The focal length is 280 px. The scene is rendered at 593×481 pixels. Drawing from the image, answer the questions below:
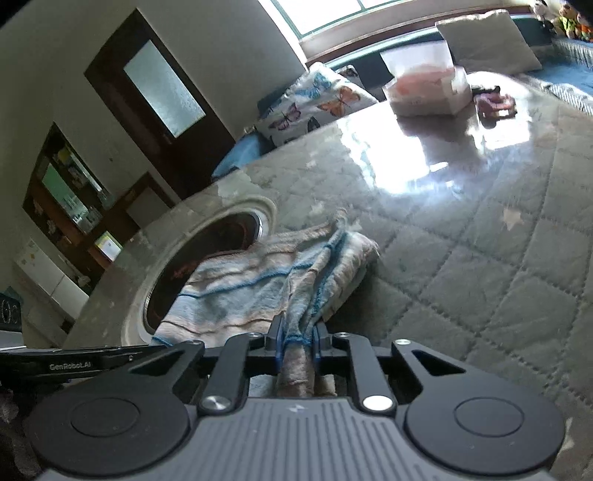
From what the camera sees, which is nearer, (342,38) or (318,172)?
(318,172)

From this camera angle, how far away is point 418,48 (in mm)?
300

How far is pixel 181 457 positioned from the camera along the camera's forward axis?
0.126ft

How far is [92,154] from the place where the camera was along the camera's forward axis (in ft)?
7.209

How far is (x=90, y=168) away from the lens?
2317mm

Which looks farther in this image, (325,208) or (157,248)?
(157,248)

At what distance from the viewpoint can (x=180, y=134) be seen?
2.261m

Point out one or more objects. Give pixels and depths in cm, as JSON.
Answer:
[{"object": "table", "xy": [481, 259], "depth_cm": 16.0}]

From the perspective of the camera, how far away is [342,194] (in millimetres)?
313

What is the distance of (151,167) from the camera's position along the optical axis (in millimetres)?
2300

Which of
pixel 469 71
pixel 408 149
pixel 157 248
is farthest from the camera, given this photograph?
pixel 469 71

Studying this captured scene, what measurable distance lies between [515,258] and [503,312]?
0.043 m

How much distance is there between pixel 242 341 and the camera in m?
0.091

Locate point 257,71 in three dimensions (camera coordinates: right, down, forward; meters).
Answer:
(-0.278, -1.329, 1.652)

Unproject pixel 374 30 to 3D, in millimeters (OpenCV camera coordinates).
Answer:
(657, -1914, 1679)

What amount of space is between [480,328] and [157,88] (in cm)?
285.7

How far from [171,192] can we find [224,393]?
2.798m

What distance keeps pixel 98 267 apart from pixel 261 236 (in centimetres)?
281.5
